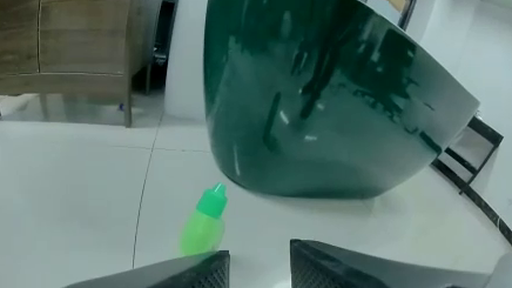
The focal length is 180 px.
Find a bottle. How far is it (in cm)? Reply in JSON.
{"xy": [203, 230], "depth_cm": 18.6}
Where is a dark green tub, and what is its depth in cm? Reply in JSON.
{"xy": [323, 101], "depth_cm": 31.6}
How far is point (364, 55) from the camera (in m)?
0.254
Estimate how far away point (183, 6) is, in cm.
55.3
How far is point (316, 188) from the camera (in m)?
0.536
